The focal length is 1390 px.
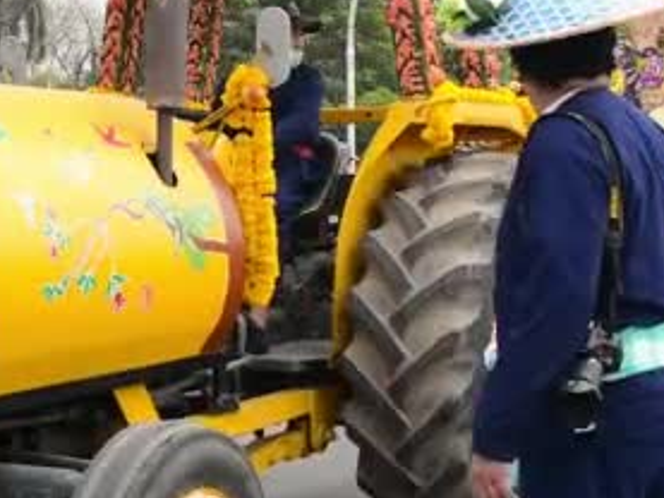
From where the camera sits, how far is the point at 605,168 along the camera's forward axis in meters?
2.73

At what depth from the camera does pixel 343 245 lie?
16.0 feet

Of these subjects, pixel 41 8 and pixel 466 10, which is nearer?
pixel 466 10

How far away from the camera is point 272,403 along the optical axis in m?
4.62

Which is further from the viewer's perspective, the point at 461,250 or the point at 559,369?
the point at 461,250

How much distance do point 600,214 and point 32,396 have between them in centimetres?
161

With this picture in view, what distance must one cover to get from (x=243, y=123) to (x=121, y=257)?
82 cm

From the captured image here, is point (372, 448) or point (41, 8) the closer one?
point (372, 448)

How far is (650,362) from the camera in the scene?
286cm

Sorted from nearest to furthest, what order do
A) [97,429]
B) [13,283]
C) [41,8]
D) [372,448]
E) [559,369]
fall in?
[559,369] → [13,283] → [97,429] → [372,448] → [41,8]

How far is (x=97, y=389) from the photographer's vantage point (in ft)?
12.4

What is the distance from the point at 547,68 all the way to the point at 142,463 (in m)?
1.27

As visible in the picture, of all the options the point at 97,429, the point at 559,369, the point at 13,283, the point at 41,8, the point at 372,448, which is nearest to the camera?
the point at 559,369

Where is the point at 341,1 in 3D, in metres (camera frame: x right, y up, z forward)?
(0.21, 5.59, 31.31)

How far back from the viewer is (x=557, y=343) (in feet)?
8.75

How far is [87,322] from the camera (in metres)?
3.54

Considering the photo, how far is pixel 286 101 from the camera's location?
17.8 ft

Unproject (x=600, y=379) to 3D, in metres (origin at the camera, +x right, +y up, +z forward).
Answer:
(0.52, -0.26, 2.73)

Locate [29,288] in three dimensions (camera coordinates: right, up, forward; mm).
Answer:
(-730, -96, 3326)

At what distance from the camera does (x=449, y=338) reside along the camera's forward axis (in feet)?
15.1

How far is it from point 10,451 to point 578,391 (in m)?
1.72

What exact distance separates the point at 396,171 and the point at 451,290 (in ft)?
2.19

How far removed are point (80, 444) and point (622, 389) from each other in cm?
183
